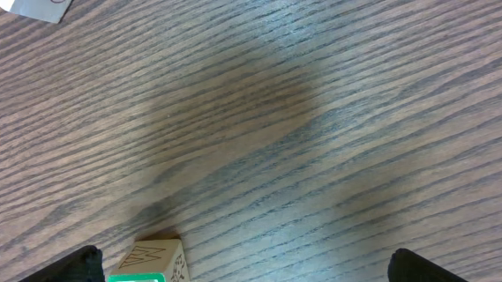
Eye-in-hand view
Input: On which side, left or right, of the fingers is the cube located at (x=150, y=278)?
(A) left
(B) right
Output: A
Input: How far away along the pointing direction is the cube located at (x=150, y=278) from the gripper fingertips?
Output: 3.1 centimeters
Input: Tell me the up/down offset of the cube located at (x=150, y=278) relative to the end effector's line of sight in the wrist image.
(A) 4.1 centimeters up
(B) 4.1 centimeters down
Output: B
